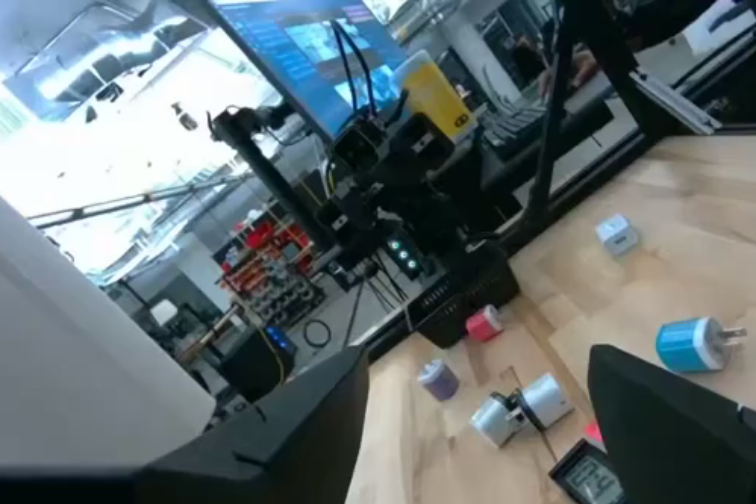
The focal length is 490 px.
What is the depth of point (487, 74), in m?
4.04
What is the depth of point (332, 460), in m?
0.08
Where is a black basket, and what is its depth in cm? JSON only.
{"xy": [481, 285], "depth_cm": 61.3}
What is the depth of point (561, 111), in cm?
70.4
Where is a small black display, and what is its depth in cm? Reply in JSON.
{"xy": [581, 474], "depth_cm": 30.5}
